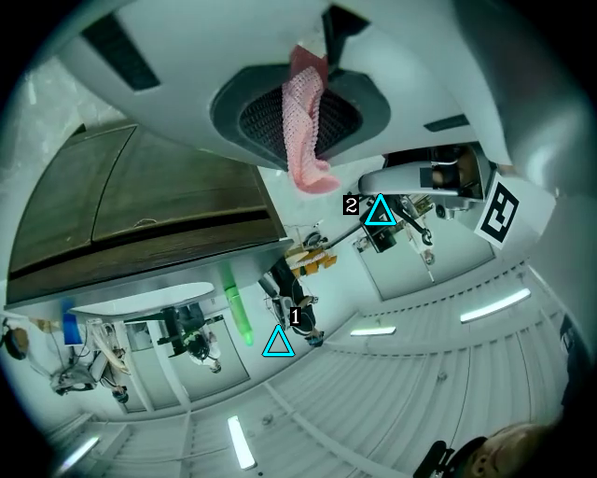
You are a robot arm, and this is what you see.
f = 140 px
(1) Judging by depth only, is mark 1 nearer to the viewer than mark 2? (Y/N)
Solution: N
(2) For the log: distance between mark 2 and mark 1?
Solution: 3.69 metres
